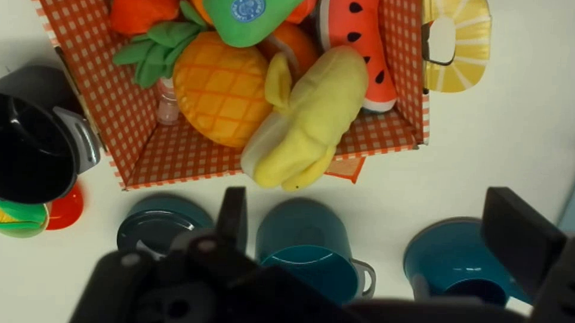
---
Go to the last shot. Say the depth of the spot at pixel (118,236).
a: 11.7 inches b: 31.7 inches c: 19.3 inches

c

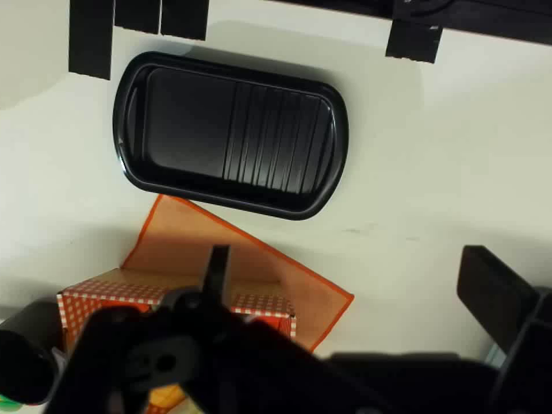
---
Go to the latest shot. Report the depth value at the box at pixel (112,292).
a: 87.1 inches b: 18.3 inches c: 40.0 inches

b

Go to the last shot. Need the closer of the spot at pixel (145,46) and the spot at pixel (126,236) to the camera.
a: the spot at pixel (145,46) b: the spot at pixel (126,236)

a

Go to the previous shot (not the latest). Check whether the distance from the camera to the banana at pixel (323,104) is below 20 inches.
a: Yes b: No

a

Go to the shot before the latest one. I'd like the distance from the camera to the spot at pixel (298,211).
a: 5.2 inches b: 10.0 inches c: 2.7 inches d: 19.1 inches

d

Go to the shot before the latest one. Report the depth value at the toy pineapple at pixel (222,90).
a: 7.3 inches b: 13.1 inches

b

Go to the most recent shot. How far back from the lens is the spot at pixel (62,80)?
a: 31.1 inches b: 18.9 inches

b

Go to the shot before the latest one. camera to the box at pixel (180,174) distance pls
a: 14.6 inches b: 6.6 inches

a

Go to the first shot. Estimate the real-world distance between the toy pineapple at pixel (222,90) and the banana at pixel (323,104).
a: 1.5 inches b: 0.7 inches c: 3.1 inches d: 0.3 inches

c

